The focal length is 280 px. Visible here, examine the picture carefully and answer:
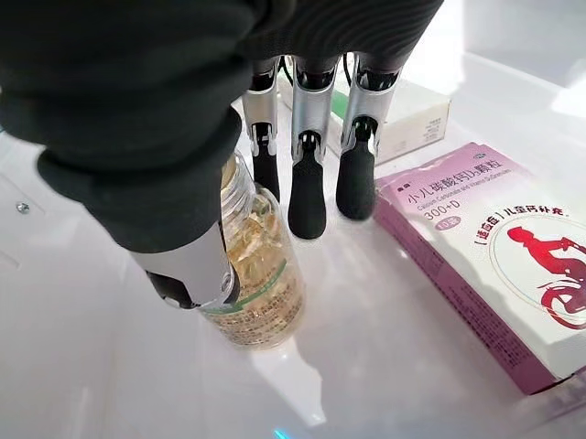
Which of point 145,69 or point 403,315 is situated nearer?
point 145,69

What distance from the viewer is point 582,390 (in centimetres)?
11.3

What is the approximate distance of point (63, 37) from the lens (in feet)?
0.11

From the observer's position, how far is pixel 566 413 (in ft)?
0.36

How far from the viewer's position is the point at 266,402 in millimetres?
127

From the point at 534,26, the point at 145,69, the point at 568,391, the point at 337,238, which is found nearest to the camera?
the point at 145,69

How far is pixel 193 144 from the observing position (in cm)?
5.1

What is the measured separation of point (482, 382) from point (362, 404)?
0.05m

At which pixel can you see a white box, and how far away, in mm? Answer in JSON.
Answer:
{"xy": [417, 120], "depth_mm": 211}

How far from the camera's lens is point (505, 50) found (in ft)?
0.92

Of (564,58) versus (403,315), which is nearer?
(403,315)

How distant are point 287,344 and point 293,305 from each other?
21 mm

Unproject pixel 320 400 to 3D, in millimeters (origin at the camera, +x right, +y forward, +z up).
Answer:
(14, 124, -77)

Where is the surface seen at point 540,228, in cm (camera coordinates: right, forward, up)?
(11.8, 13.2, -0.2)

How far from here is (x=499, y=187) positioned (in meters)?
0.15

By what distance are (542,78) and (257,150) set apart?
28.6cm

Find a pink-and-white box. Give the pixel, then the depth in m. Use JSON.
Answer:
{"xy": [494, 256], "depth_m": 0.128}

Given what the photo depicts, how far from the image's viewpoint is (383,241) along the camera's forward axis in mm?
170

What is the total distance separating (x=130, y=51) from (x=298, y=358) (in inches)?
5.29
